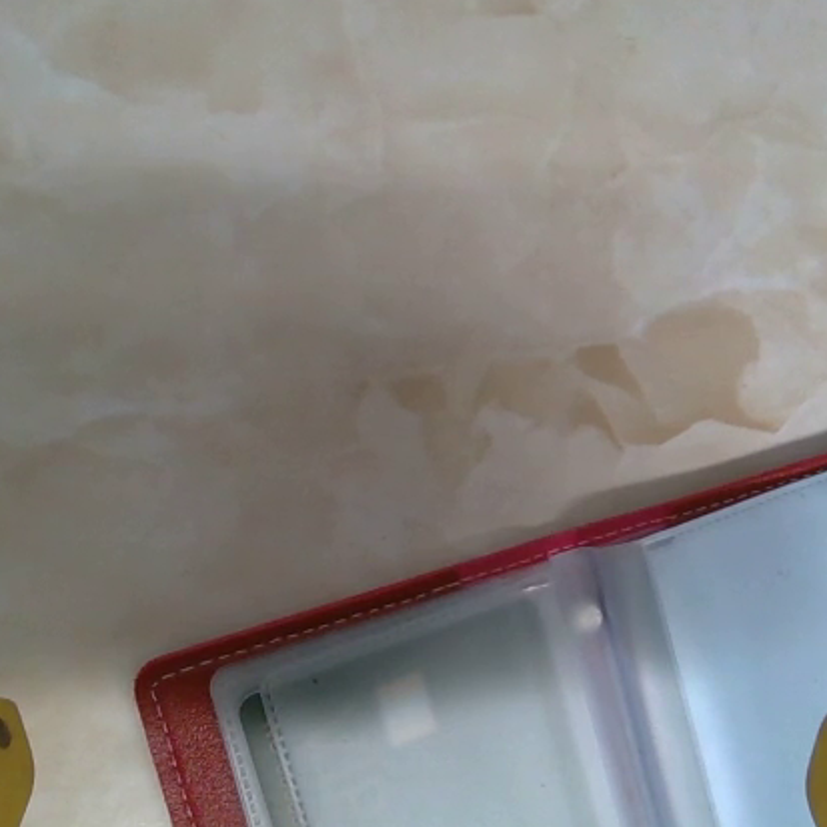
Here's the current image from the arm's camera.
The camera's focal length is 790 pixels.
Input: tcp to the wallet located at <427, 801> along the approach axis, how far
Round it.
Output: 0.03 metres
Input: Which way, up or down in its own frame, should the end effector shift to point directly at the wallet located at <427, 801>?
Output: down
